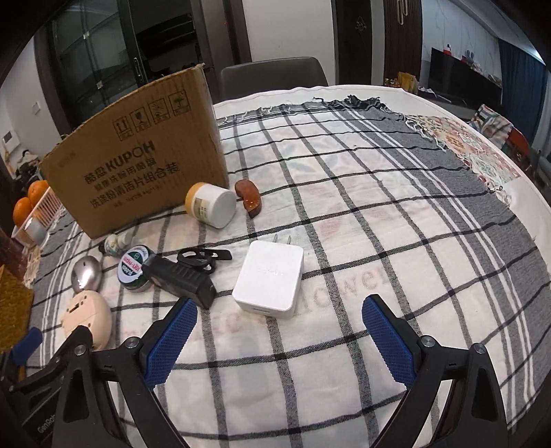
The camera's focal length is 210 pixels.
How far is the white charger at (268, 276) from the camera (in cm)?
15.3
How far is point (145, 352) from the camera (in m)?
0.060
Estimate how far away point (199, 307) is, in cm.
16.4
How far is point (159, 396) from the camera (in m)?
0.114
